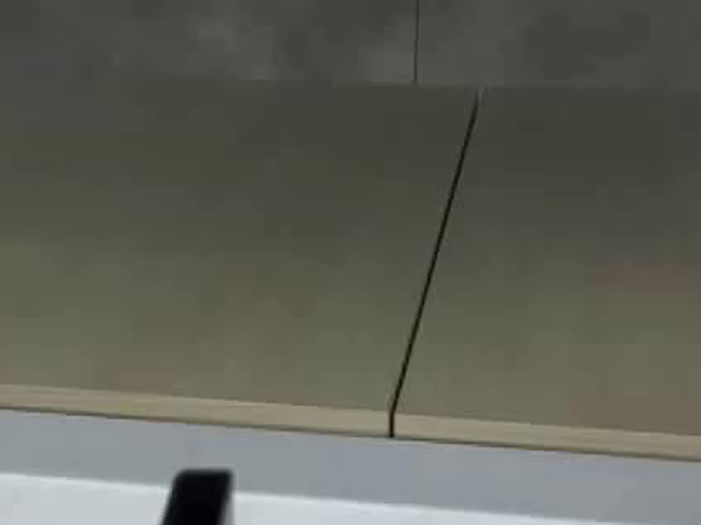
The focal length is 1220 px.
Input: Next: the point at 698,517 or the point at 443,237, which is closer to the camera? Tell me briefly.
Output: The point at 698,517, it seems.
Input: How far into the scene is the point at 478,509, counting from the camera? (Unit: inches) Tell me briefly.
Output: Around 16.3 inches.
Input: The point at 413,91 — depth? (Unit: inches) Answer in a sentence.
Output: That's 44.2 inches.
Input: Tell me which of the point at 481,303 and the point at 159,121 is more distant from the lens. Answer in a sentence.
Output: The point at 159,121 is farther.
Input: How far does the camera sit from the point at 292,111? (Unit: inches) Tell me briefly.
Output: 41.0 inches or so.
